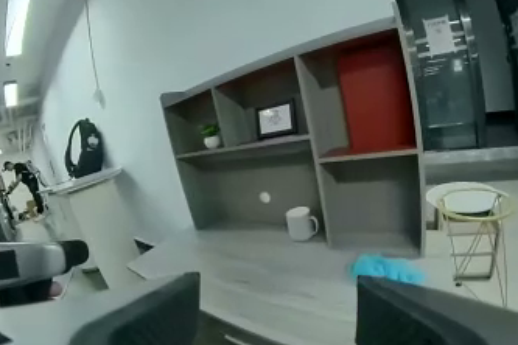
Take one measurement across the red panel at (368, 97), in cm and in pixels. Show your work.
Real size ≈ 17.6 cm
Edge pixels: (342, 102), (408, 91)
Apparent size = sqrt((408 - 342)^2 + (102 - 91)^2) = 67 px
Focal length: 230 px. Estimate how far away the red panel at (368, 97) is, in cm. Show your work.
Distance = focal length * real size / apparent size = 230 * 17.6 / 67 = 60.4 cm
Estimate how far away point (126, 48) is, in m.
1.19
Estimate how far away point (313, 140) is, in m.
0.60
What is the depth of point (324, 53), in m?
0.58
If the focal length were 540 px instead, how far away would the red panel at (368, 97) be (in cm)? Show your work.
Distance = focal length * real size / apparent size = 540 * 17.6 / 67 = 141.9 cm
